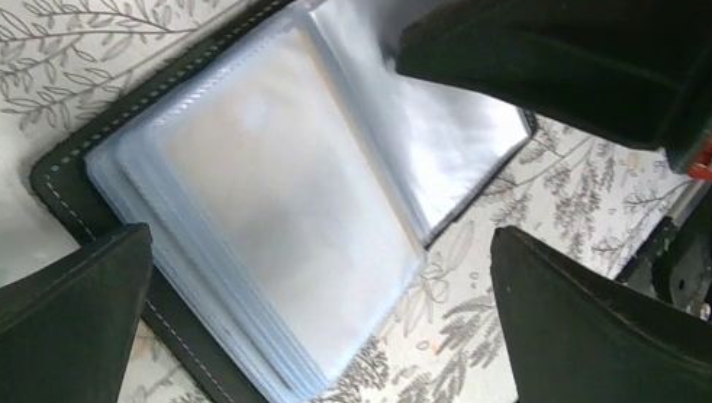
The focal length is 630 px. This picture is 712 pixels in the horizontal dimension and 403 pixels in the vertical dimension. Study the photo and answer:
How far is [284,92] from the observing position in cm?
16.8

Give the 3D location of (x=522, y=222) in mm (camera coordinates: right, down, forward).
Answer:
(69, 8, 262)

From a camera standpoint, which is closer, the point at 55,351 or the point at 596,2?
the point at 55,351

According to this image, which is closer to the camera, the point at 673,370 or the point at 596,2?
the point at 673,370

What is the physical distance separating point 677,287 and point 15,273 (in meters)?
0.315

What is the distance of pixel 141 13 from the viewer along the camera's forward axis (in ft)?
0.499

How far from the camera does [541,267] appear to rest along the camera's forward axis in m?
0.118

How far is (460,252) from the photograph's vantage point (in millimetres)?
240

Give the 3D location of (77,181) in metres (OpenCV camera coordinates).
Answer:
(-0.067, -0.005, 0.146)

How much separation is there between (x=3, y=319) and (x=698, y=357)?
9.0cm

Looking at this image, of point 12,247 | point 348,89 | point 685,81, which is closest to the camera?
point 12,247

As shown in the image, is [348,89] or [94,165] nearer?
[94,165]

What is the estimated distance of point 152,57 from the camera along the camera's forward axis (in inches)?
6.14

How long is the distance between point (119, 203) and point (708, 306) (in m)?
0.323

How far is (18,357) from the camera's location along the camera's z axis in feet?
0.280

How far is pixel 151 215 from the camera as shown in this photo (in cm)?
15.4

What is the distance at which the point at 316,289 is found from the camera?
18.3 cm

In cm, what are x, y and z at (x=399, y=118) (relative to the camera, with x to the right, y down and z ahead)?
(1.4, -2.8, 20.5)

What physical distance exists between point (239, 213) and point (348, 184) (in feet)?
0.117

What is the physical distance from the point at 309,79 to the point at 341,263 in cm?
5.5

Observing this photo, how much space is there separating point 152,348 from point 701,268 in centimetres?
30.3

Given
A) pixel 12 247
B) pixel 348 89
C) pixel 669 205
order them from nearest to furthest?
1. pixel 12 247
2. pixel 348 89
3. pixel 669 205

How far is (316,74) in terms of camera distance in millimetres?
174
